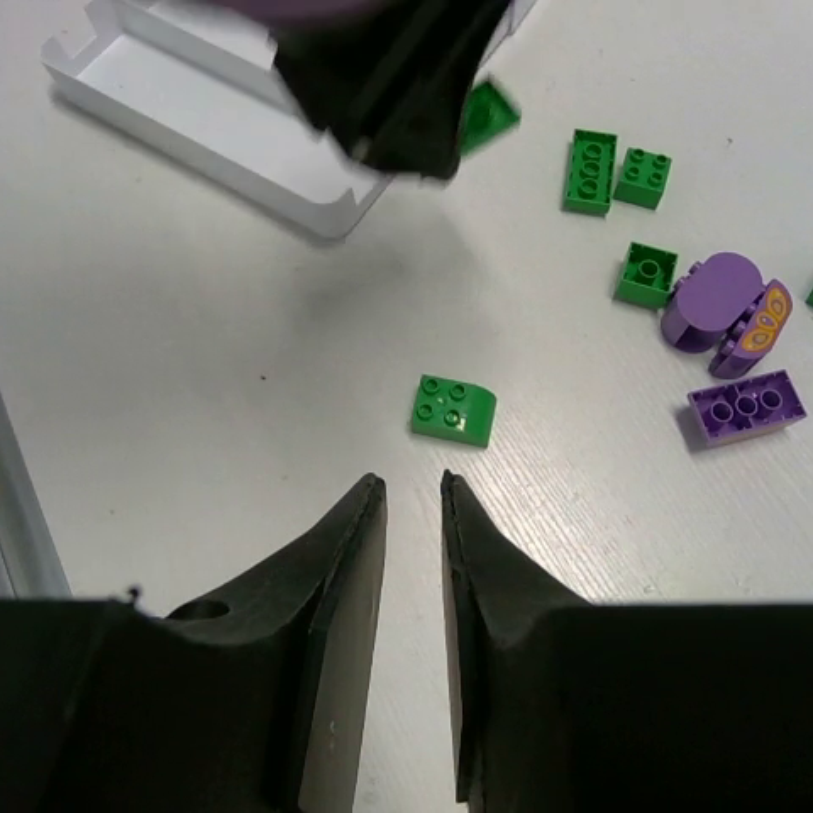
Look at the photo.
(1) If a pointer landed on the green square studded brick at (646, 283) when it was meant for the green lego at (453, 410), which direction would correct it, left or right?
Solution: Left
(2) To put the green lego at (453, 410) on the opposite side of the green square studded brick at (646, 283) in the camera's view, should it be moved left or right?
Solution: Right
